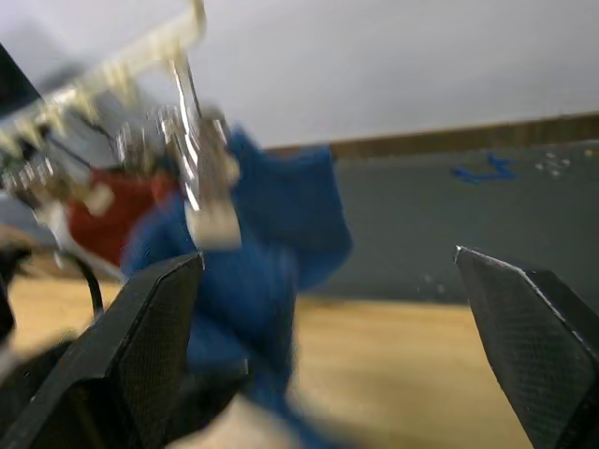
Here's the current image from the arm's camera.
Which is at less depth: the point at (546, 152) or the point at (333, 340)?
point at (333, 340)
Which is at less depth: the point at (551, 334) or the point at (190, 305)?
point at (551, 334)
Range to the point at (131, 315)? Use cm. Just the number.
6.6
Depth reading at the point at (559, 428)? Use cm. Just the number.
6.3
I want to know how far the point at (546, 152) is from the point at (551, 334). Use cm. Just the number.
119.6
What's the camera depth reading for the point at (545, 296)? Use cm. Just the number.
6.8
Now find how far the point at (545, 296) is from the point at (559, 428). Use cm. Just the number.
2.3
